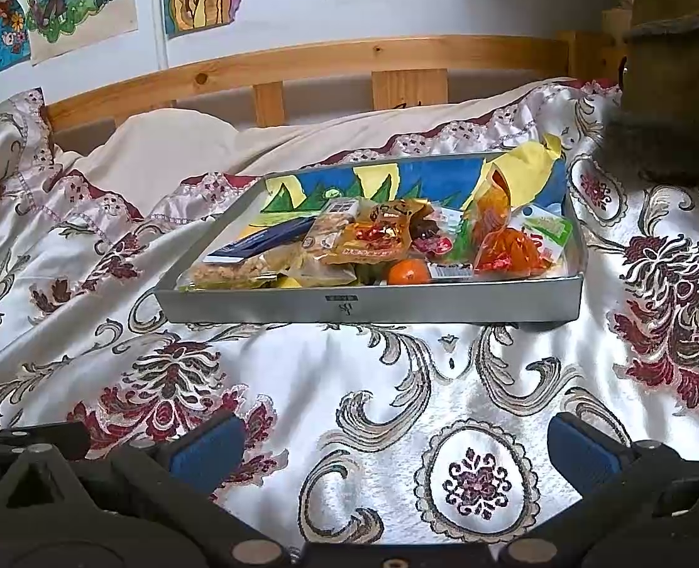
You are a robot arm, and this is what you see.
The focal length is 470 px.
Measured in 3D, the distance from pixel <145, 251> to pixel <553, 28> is seven hundred twenty-seven millimetres.
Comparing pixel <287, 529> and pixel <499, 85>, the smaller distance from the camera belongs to pixel <287, 529>.
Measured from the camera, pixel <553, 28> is six hundred seventy-six millimetres away.
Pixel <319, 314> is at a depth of three hundred fifty millimetres.
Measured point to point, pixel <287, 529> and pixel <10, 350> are two hundred ninety-five millimetres apart.
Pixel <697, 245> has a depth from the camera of two hundred ninety-eight millimetres.
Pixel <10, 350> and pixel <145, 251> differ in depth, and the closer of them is pixel <10, 350>.
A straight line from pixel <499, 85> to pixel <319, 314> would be five hundred fifty millimetres long.
